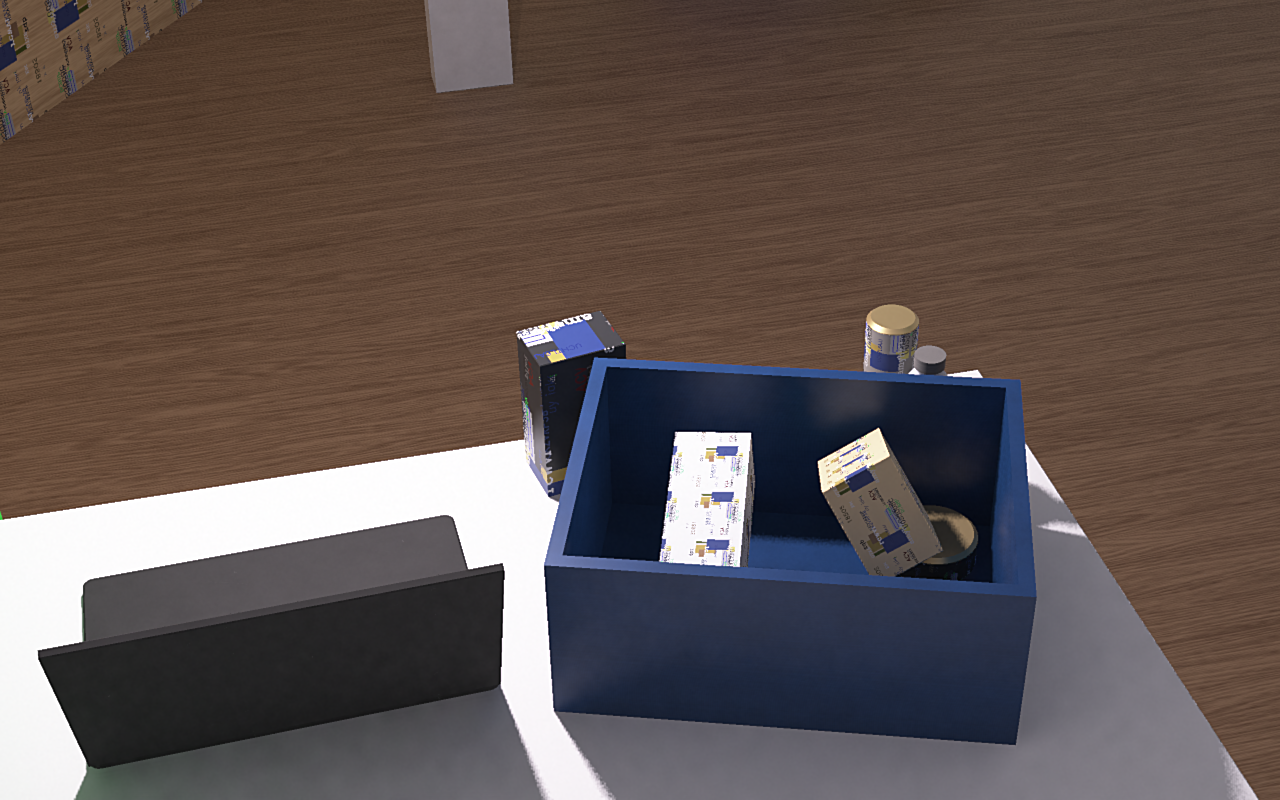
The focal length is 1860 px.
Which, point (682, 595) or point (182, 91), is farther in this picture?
point (182, 91)

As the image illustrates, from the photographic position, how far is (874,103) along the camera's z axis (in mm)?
4334

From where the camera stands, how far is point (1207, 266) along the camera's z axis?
147.05 inches

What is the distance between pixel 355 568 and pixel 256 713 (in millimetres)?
231

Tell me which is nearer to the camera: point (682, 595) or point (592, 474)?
point (682, 595)

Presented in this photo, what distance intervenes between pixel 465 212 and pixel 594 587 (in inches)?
99.01

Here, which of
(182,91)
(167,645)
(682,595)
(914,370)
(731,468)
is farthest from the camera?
(182,91)

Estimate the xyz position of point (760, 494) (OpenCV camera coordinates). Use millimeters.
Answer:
(118, 93, 1829)

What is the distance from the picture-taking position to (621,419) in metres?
1.795

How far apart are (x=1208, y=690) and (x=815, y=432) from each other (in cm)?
128.4

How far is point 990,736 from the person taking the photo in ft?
5.204

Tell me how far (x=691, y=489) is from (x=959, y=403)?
0.276 metres

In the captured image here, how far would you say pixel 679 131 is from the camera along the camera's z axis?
13.921 ft

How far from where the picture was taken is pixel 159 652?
1.436 meters

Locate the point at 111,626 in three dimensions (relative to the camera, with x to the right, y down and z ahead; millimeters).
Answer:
(-487, 209, 1715)

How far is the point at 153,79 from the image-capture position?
4515 millimetres

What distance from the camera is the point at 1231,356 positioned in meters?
3.481
